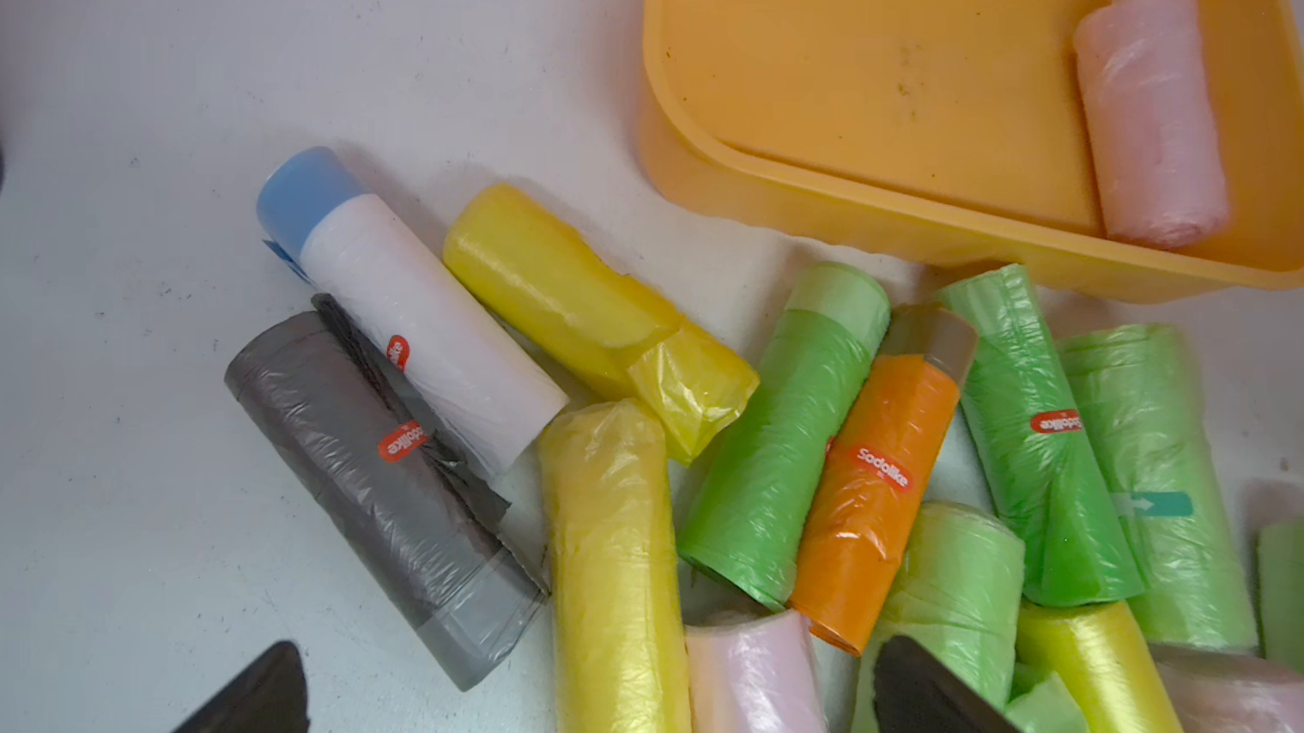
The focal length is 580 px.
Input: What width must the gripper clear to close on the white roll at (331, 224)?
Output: 4.0 cm.
